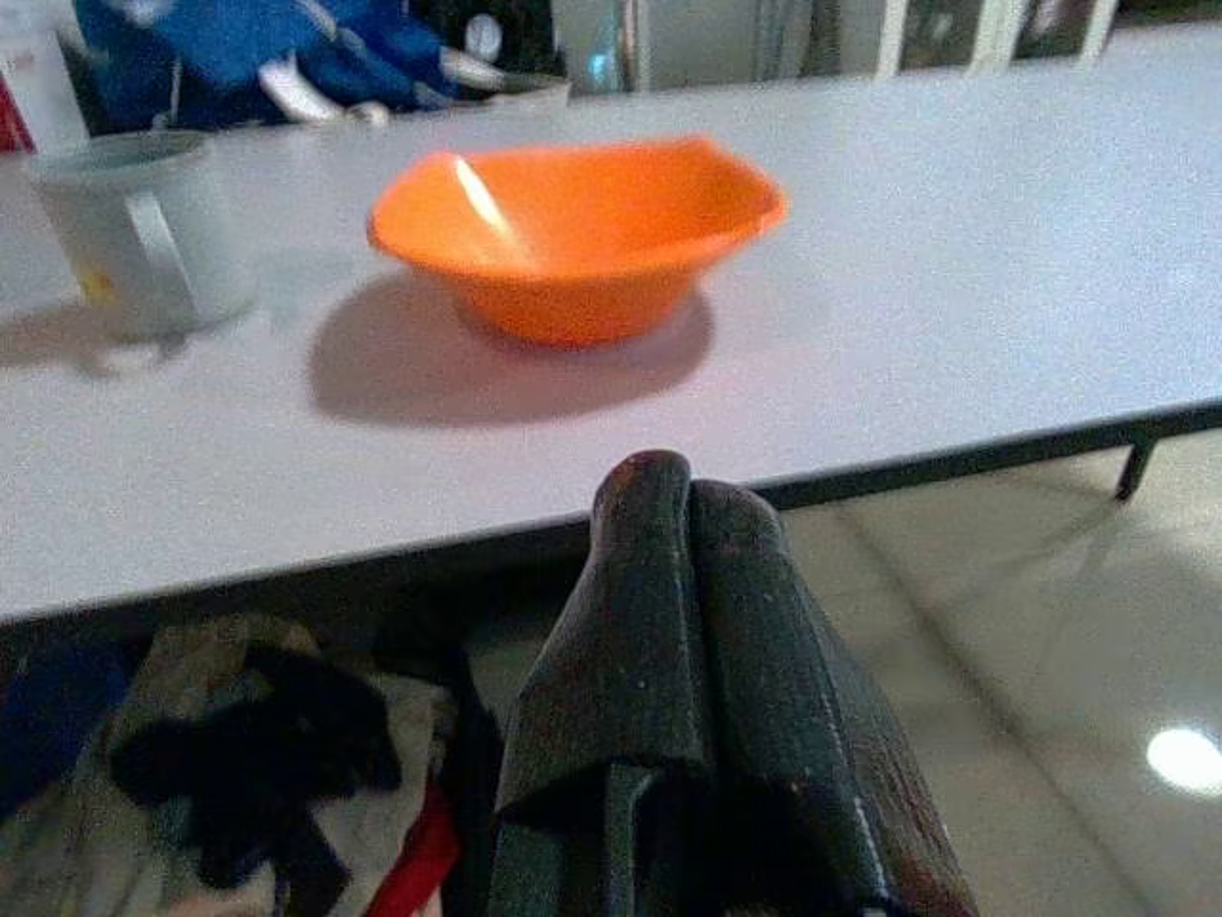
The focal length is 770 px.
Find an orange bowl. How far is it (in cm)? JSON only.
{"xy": [575, 247], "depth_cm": 40.0}
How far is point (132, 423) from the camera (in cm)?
29.4
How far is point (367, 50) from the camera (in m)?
0.889
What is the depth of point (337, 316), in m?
0.367
